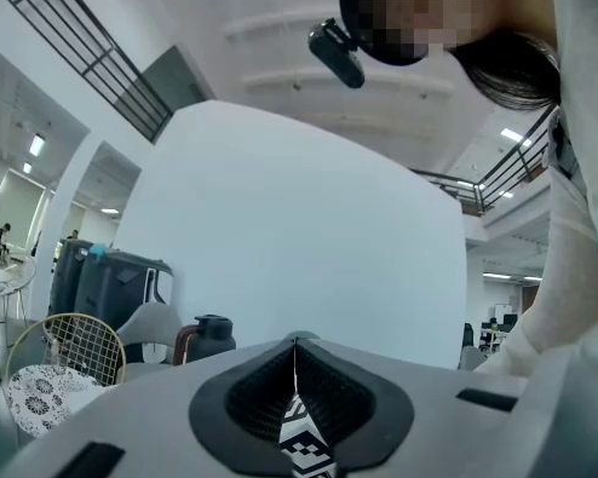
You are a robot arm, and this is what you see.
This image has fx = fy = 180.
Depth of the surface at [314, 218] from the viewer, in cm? around 149.4 centimeters
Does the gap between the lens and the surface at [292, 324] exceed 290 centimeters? no
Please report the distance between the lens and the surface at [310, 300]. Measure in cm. around 129.4 centimeters
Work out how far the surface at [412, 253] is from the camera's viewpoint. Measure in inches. around 53.1 inches
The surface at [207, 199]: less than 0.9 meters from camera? no
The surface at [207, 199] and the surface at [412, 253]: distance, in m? around 1.892 meters
